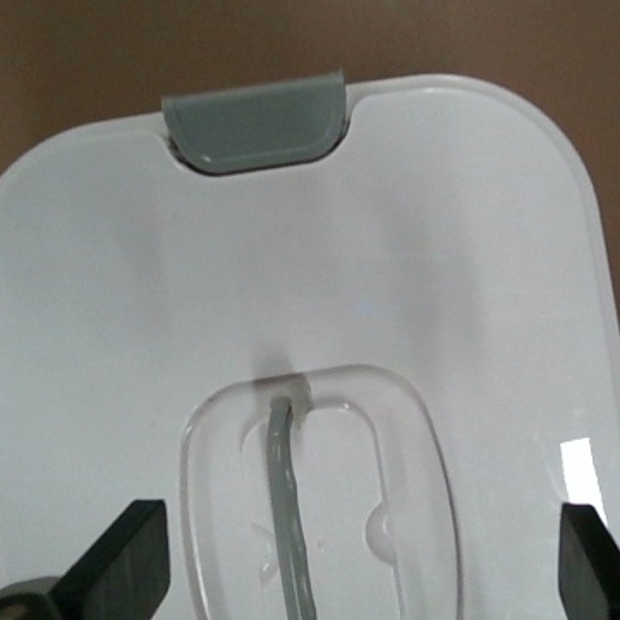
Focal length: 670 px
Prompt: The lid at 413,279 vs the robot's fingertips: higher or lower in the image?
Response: Higher

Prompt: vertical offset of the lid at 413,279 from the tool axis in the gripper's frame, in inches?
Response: 2.3in up

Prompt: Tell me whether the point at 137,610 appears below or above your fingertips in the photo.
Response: Below

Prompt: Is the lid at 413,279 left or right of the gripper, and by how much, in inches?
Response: 0.5in to the right

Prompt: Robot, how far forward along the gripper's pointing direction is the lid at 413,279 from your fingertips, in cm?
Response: Roughly 7.9cm

